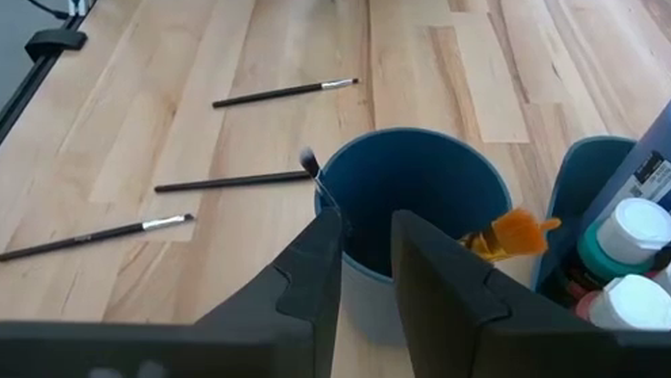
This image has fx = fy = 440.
which of the orange-handled brush at pixel (513, 229) and the small capped bottles at pixel (640, 229) does the camera see from farther away
Return JSON.
Answer:
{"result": "small capped bottles"}
So is pixel (480, 102) further from the camera than 20 cm, would you say? Return JSON.
Answer:
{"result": true}
Which of these is closer to the viewer: pixel (649, 72) or pixel (250, 221)? Return JSON.
Answer:
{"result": "pixel (250, 221)"}
Which of pixel (220, 114) or pixel (624, 251) is the shorter distance from the camera? Return JSON.
Answer:
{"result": "pixel (624, 251)"}
